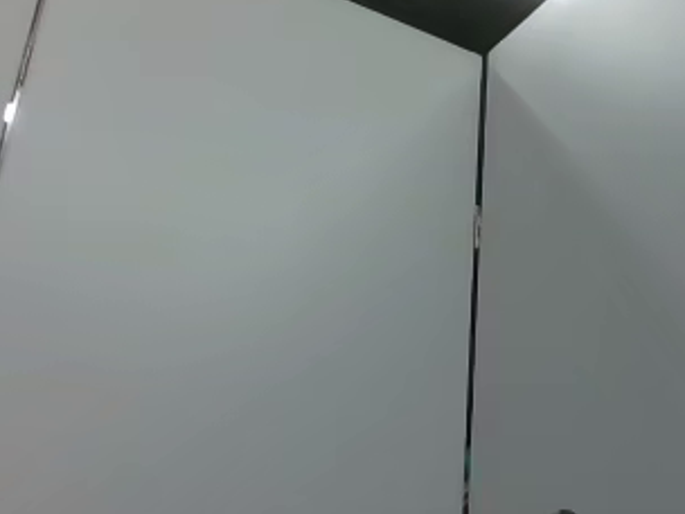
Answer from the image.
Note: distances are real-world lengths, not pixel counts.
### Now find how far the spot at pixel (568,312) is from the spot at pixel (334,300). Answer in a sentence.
The distance separating the spot at pixel (334,300) and the spot at pixel (568,312) is roughly 20.5 cm.

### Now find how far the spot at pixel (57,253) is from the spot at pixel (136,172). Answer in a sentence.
The distance separating the spot at pixel (136,172) and the spot at pixel (57,253) is roughly 11.0 cm.

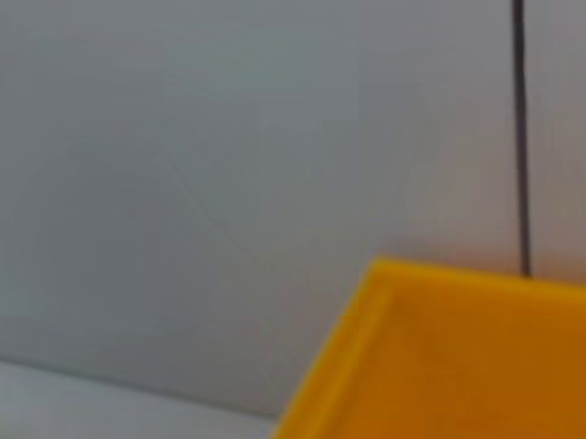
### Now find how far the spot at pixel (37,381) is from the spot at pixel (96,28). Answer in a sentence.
The distance separating the spot at pixel (96,28) and the spot at pixel (37,381) is roughly 23.1 cm.

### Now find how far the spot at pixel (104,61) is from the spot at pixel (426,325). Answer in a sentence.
The distance separating the spot at pixel (426,325) and the spot at pixel (104,61) is roughly 16.6 cm.

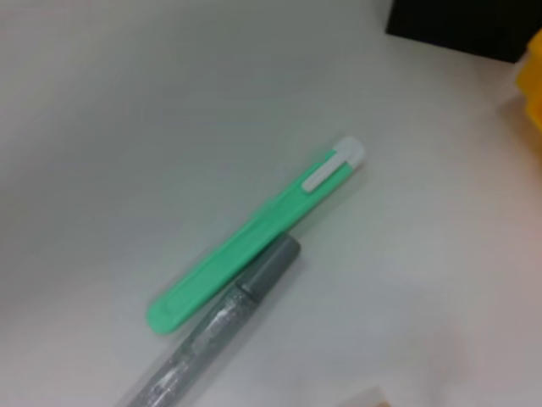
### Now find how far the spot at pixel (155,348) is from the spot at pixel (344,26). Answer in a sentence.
The distance separating the spot at pixel (344,26) and the spot at pixel (155,348) is roughly 19.1 cm.

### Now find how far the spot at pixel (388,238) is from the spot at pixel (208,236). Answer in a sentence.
The distance separating the spot at pixel (208,236) and the spot at pixel (388,238) is roughly 8.5 cm.

